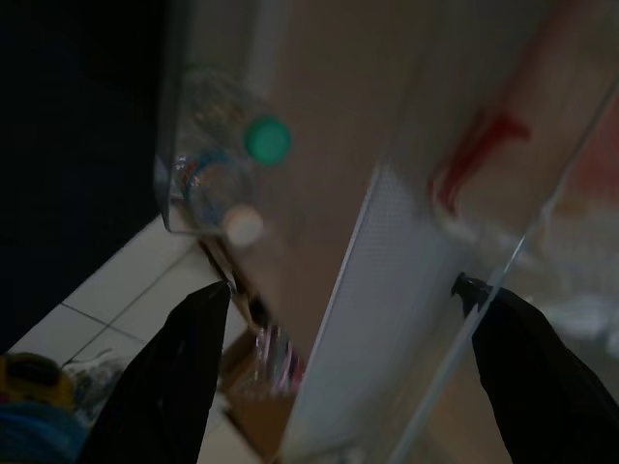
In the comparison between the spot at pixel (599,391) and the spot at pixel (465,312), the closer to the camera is the spot at pixel (599,391).
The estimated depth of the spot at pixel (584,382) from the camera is 6.6 cm.
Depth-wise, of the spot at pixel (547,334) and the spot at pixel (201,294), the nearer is the spot at pixel (547,334).
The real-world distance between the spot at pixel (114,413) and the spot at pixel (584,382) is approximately 7.9 cm.
